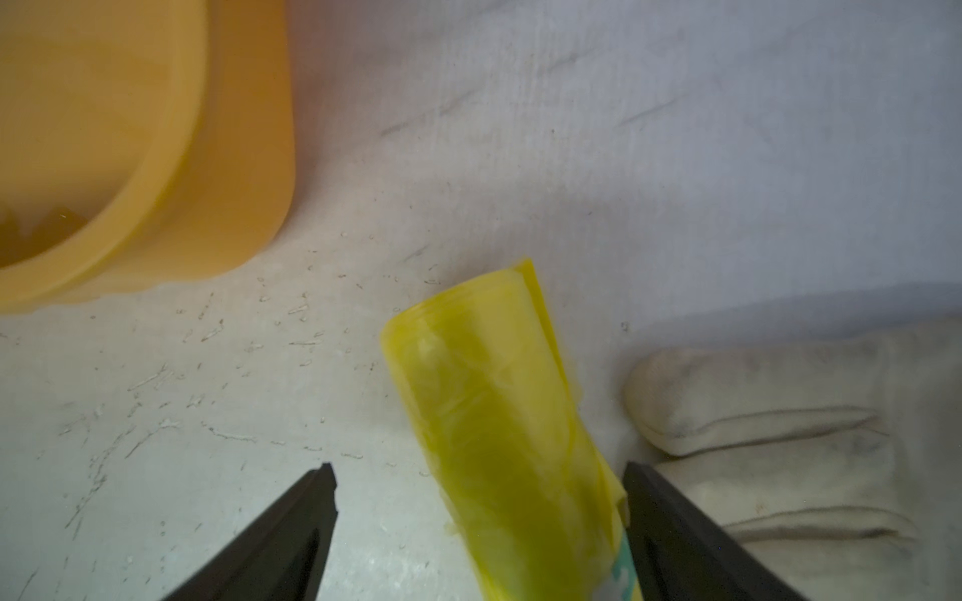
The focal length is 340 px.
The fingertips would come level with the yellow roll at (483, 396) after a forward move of 0.9 centimetres.
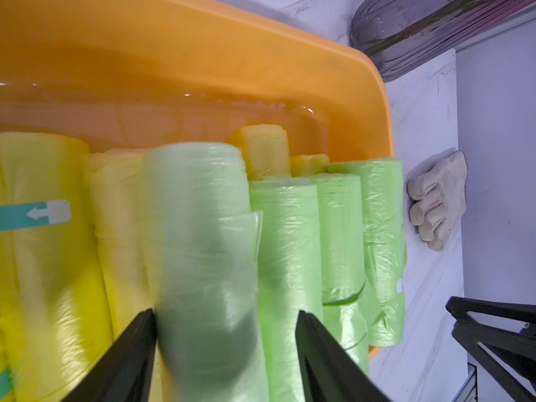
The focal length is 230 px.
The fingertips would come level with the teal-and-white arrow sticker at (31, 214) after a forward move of 2.2 centimetres.
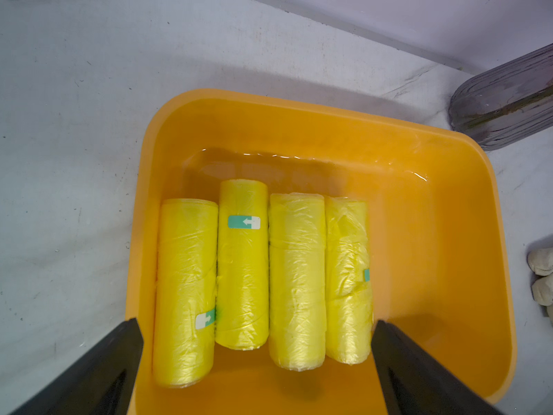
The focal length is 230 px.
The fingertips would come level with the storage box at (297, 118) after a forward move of 15.5 centimetres.
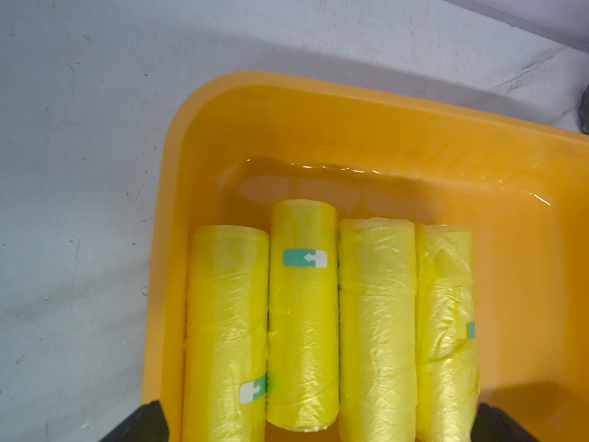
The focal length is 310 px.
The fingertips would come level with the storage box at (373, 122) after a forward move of 15.6 centimetres.
